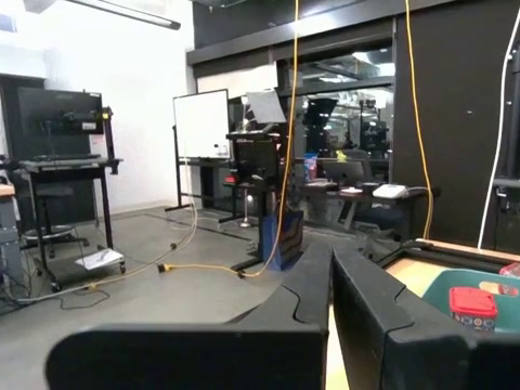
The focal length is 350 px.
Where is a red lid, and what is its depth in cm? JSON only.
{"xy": [471, 301], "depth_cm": 40.9}
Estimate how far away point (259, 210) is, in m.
3.11
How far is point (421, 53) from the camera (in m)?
2.90
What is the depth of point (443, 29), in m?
2.75
